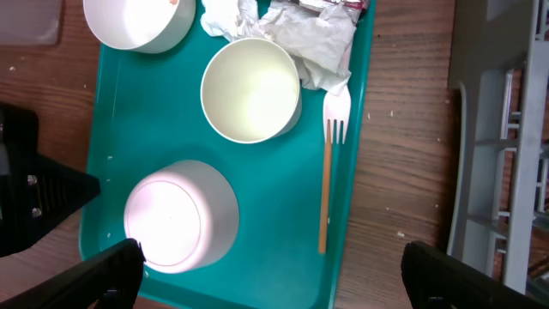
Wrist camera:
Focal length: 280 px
> Which answer, left or right, is the true side of the gripper where the white cup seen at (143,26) sits in the camera view? Format: JSON
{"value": "left"}
> Tapping the white cup on its left edge sends it which way, toward the centre or away from the centre of the image? Format: JSON
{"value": "toward the centre"}
